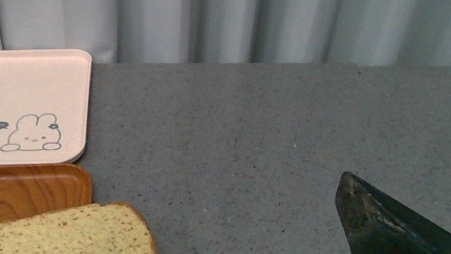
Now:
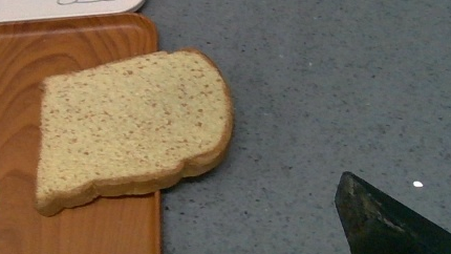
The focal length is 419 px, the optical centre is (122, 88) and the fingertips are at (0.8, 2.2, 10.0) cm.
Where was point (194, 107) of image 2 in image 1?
out of view
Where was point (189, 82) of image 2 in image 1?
[119, 235]
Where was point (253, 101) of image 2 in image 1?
[179, 253]
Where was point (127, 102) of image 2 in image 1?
out of view
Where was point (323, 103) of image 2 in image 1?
out of view
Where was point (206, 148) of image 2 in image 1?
out of view
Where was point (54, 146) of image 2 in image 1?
out of view
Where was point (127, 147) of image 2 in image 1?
out of view
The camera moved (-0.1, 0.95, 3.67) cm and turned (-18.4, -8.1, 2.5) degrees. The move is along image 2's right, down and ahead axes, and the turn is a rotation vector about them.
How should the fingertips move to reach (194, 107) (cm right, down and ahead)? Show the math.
In image 1: out of view, so can't triangulate
Depth by eye ≈ 28.4 cm
Right of the camera = (x − centre x) × depth ÷ focal length = (194 − 122) × 28.4 ÷ 419 = 4.9 cm
Down from the camera = (y − centre y) × depth ÷ focal length = (107 − 88) × 28.4 ÷ 419 = 1.3 cm
Offset = (right, down, depth) − fingertips = (4.9, 1.3, 28.4) − (0.8, 2.2, 10.0) = (4.1, -0.9, 18.4) cm
Is that point where the fingertips would close? no
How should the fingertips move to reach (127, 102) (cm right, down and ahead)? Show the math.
In image 1: out of view, so can't triangulate
Depth by eye ≈ 30.1 cm
Right of the camera = (x − centre x) × depth ÷ focal length = (127 − 122) × 30.1 ÷ 419 = 0.4 cm
Down from the camera = (y − centre y) × depth ÷ focal length = (102 − 88) × 30.1 ÷ 419 = 1.0 cm
Offset = (right, down, depth) − fingertips = (0.4, 1.0, 30.1) − (0.8, 2.2, 10.0) = (-0.4, -1.2, 20.1) cm
Is that point where the fingertips would close? no
